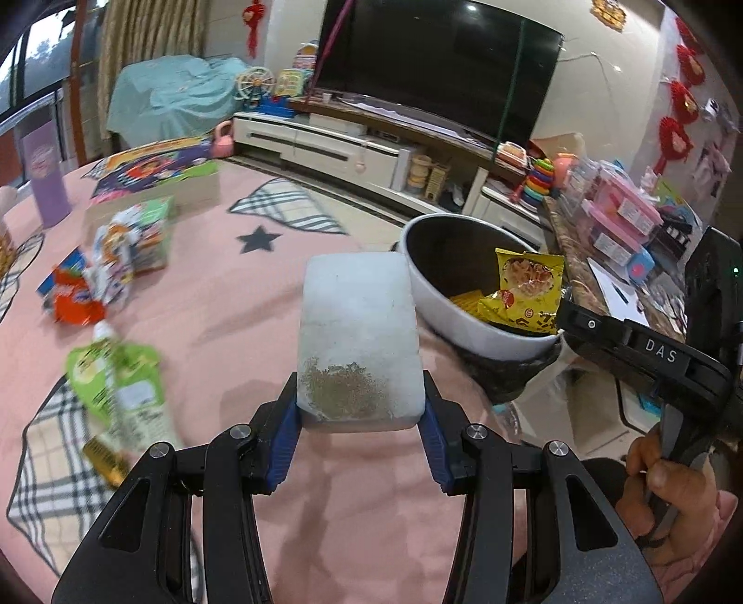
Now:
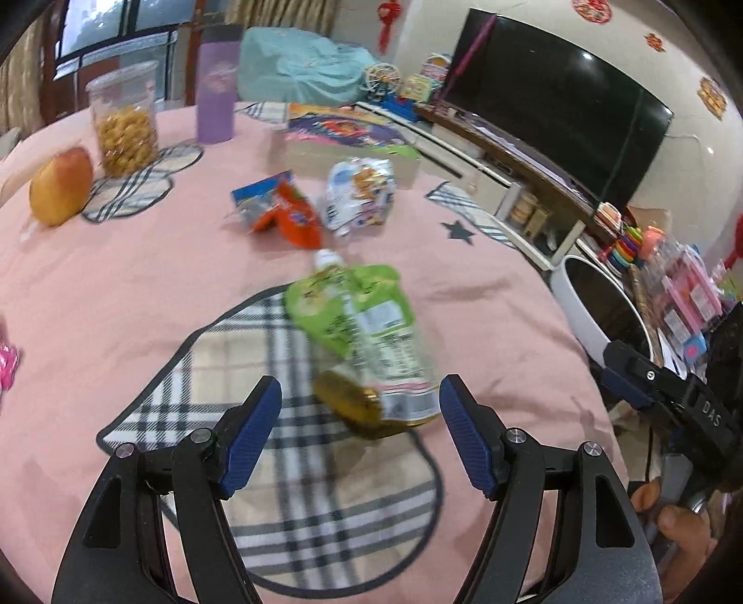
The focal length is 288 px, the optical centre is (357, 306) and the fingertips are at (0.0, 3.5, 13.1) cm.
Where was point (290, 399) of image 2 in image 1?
[80, 473]
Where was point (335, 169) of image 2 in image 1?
[95, 237]
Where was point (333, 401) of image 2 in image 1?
[100, 467]
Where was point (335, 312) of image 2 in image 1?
[101, 384]
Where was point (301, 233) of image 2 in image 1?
[86, 310]
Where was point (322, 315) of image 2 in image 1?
[92, 384]
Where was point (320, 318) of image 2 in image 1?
[90, 387]
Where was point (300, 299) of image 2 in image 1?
[76, 367]
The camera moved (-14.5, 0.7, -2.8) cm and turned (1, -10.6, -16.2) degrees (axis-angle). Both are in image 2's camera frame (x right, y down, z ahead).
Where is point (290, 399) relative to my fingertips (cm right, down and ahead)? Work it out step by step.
Same point in image 1: (80, 473)
Lens distortion: too large to triangulate
Depth: about 15.0 cm
Right of the camera: about -3.7 cm
Down from the camera: about 5.2 cm
From the fingertips = (right, down, depth) - fingertips = (-3.7, 5.2, 15.0) - (0.0, 3.5, 13.1) = (-3.7, 1.7, 1.9) cm
If I closed now, would that point be between the fingertips? no
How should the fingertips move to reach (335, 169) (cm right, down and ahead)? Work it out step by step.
Same point in image 1: (95, 237)
Lens distortion: too large to triangulate
Depth: about 22.8 cm
Right of the camera: about -1.9 cm
Down from the camera: about -11.8 cm
From the fingertips = (right, down, depth) - fingertips = (-1.9, -11.8, 22.8) - (0.0, 3.5, 13.1) = (-1.9, -15.3, 9.7) cm
If I closed now, would that point be between the fingertips? no
